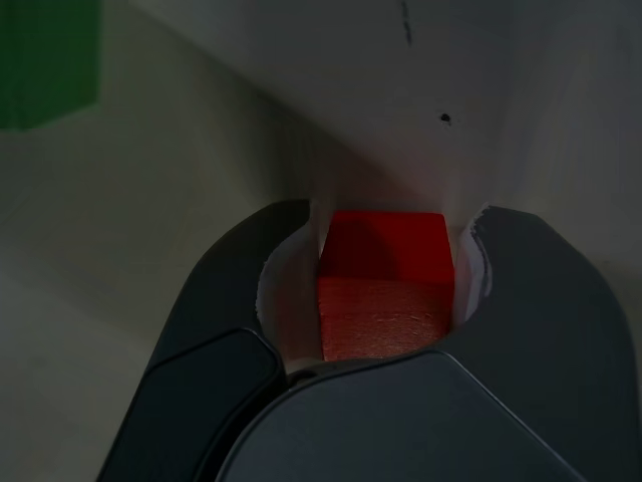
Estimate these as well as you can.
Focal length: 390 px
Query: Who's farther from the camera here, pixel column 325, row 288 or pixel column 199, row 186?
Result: pixel column 199, row 186
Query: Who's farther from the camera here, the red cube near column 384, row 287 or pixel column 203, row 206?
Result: pixel column 203, row 206
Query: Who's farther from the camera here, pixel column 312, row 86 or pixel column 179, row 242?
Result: pixel column 179, row 242
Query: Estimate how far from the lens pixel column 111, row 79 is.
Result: 0.138 m
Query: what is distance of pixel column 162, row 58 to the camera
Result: 0.130 m
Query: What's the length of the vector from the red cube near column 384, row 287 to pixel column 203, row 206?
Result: 0.086 m
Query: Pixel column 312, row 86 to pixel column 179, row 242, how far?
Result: 0.092 m
